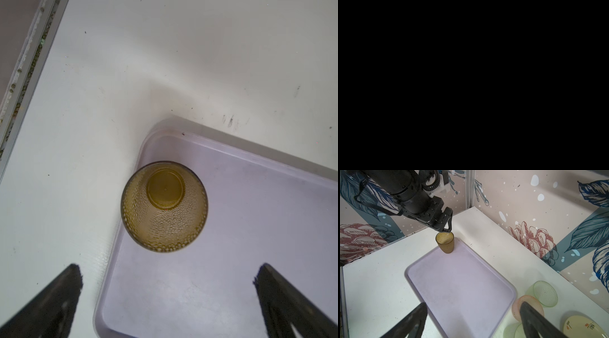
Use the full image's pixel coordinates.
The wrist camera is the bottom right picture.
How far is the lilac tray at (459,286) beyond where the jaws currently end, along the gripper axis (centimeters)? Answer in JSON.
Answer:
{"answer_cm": 20.9}
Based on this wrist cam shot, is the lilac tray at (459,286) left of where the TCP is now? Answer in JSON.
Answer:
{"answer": true}
